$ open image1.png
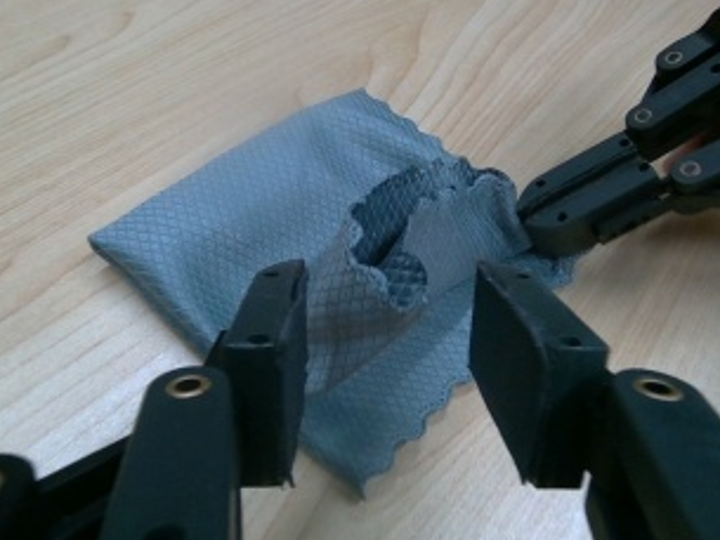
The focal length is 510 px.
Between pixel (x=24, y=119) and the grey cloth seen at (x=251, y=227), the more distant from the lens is pixel (x=24, y=119).
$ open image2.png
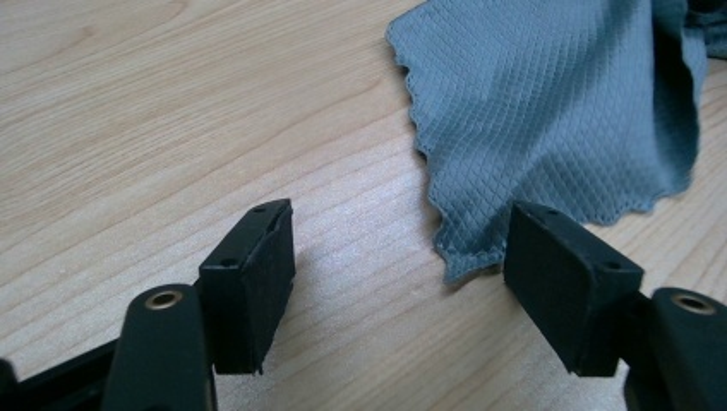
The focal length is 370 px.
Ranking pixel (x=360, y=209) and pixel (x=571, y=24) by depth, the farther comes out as pixel (x=571, y=24).
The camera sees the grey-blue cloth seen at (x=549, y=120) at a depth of one hundred five millimetres.
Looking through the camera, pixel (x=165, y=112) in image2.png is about one hundred thirty-eight millimetres away.
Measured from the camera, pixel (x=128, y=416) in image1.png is one hundred thirty-six millimetres away.
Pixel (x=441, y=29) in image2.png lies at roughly one hundred forty-six millimetres from the camera.
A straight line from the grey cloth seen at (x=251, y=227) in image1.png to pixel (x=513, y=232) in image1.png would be eighty-seven millimetres long.
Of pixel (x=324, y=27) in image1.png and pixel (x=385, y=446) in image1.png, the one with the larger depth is pixel (x=324, y=27) in image1.png.
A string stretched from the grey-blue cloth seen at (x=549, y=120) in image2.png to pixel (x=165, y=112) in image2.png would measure one hundred thirty-two millimetres.
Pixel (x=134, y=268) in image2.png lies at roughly one hundred seven millimetres from the camera.
